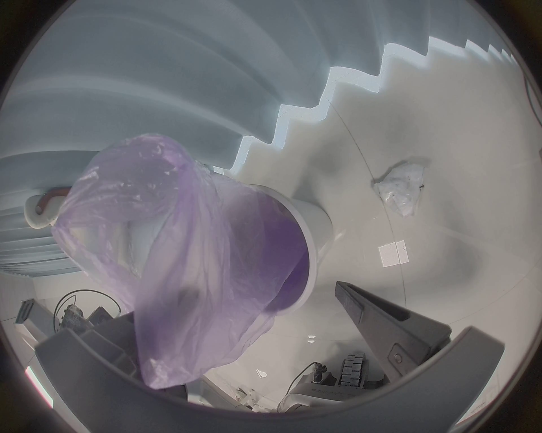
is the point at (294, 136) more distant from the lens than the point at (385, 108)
Yes

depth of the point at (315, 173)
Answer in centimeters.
Approximately 40.2 cm

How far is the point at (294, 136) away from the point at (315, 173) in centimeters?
Approximately 14.2 cm

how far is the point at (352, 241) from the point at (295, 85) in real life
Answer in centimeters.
Approximately 41.5 cm

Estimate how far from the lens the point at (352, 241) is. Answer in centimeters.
Approximately 35.9 cm

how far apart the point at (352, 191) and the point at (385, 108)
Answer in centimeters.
Approximately 25.0 cm

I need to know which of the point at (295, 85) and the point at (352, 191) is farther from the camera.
The point at (352, 191)

